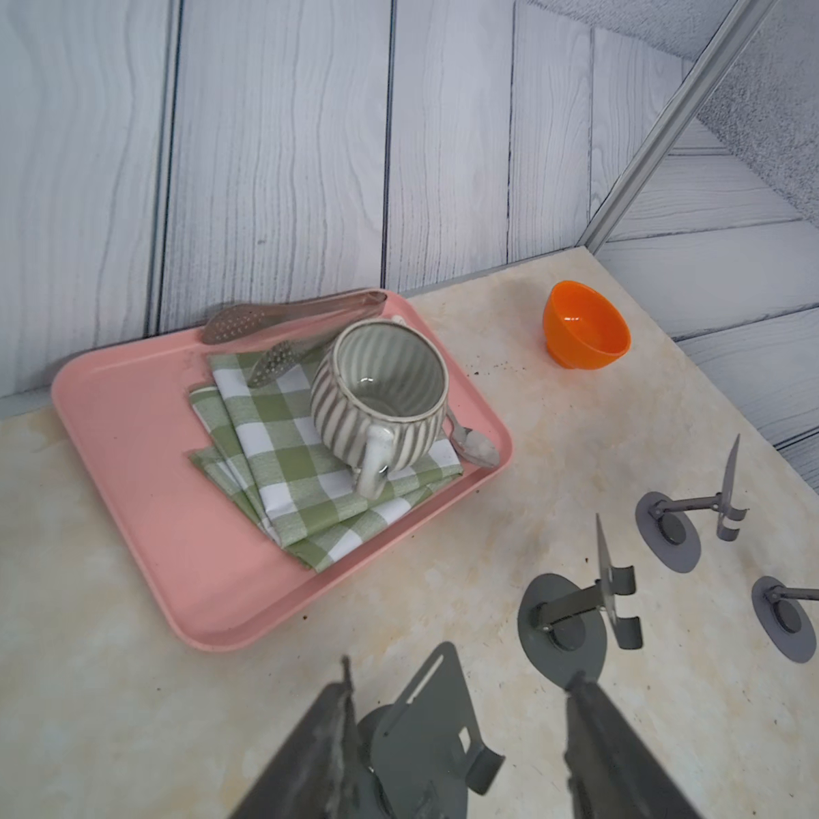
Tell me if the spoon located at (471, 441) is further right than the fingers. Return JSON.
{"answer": true}
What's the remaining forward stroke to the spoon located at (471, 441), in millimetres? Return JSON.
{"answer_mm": 307}
